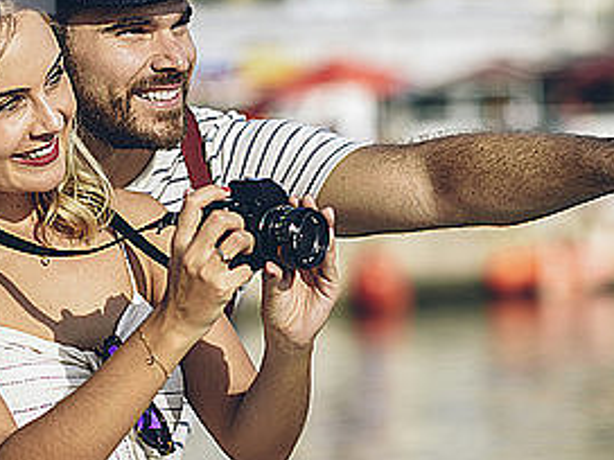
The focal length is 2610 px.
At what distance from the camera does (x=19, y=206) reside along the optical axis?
4.04 meters

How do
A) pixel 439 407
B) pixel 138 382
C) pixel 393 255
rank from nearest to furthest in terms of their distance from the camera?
pixel 138 382, pixel 439 407, pixel 393 255

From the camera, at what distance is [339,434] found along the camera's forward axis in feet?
70.5

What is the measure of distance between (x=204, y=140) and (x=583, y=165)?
675 mm

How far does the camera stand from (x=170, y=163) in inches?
183

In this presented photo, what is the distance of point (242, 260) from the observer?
3.55 meters

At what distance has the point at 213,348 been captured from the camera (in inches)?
159

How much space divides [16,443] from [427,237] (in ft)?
95.7

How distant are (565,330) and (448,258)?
138 inches

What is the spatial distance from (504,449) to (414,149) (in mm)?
15366

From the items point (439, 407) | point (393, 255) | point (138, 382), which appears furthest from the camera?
point (393, 255)

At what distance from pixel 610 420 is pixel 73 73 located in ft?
57.9

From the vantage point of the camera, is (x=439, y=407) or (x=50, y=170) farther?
(x=439, y=407)

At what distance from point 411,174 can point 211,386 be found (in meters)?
0.89

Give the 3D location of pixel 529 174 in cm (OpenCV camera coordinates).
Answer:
(40, -10, 469)

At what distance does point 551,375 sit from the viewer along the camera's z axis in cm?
2530

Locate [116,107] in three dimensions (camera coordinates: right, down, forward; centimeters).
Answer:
(-32, -21, 440)

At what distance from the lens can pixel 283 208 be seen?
11.9 feet

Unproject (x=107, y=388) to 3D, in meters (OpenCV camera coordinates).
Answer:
(-0.27, 0.22, 3.56)

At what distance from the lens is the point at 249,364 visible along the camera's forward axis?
13.3ft

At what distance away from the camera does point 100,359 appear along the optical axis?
155 inches

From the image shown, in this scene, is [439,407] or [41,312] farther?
[439,407]

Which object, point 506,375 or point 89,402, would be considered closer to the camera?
point 89,402
